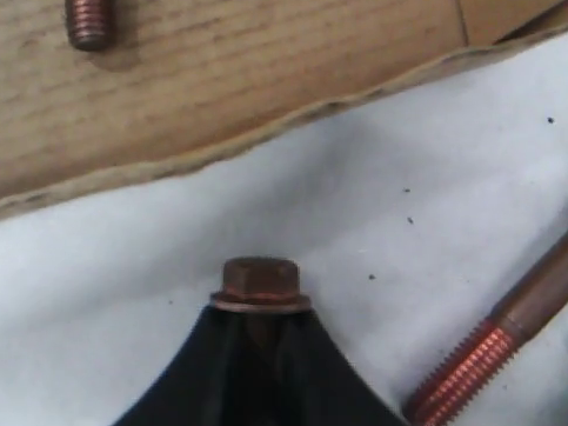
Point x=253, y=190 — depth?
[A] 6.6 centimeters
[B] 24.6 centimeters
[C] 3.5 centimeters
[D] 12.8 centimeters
D
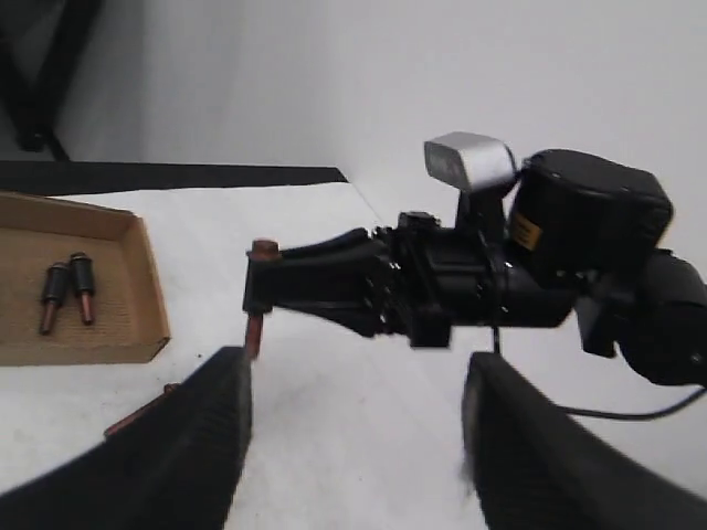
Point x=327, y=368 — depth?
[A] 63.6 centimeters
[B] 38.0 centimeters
A
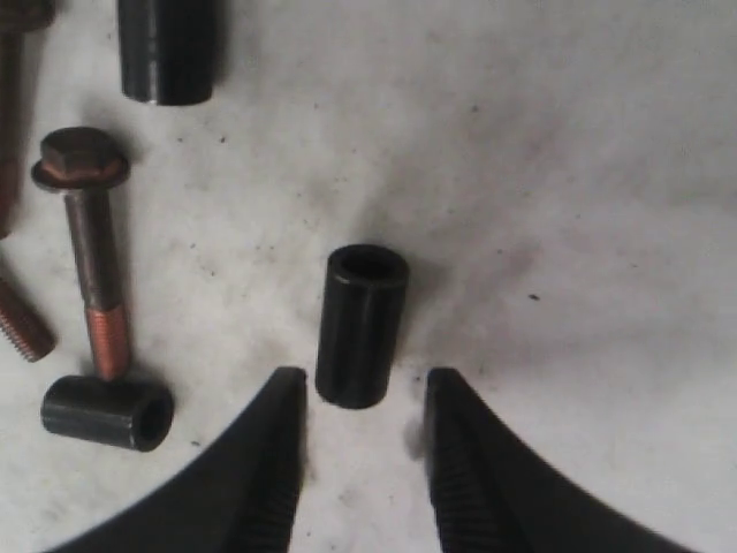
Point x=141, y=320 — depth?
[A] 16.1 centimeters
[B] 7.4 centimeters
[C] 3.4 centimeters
A
